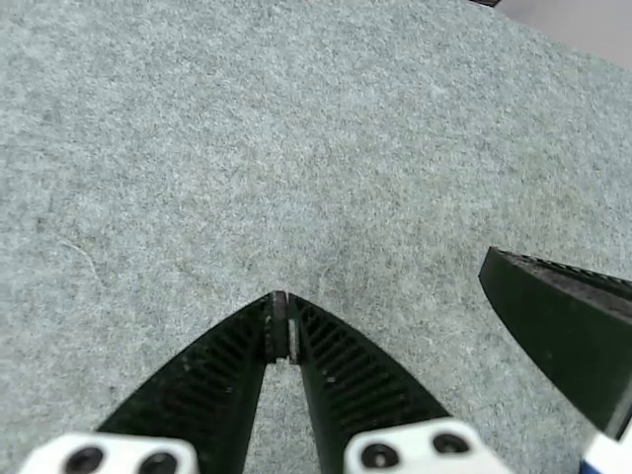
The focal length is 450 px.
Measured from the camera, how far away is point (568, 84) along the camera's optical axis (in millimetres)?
407

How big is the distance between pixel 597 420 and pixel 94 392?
20.3 centimetres

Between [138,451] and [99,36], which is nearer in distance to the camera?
[138,451]

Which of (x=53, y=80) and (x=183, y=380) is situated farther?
(x=53, y=80)

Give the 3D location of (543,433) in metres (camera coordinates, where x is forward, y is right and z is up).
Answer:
(0.295, 0.157, -0.132)

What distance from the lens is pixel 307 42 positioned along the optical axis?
32.0cm

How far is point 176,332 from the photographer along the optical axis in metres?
0.233

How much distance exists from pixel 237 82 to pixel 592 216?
301 mm

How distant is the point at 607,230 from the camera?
369mm

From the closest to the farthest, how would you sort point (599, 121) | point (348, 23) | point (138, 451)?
point (138, 451), point (348, 23), point (599, 121)

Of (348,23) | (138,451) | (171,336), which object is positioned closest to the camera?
(138,451)

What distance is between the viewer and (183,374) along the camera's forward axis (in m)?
0.097

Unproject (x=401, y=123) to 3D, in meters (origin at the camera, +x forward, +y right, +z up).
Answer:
(0.328, 0.071, 0.079)

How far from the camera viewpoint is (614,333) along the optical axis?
102mm

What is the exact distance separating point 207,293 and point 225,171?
0.244 feet

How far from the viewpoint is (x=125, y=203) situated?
244mm

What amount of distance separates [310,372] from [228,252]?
157mm

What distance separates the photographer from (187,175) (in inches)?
10.24

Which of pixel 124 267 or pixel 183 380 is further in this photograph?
pixel 124 267

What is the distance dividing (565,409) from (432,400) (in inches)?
10.97

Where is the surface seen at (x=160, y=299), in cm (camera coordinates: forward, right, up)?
(23.5, -7.5, -3.5)

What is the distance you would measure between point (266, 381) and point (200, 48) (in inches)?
8.18

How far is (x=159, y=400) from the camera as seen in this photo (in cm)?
8.8
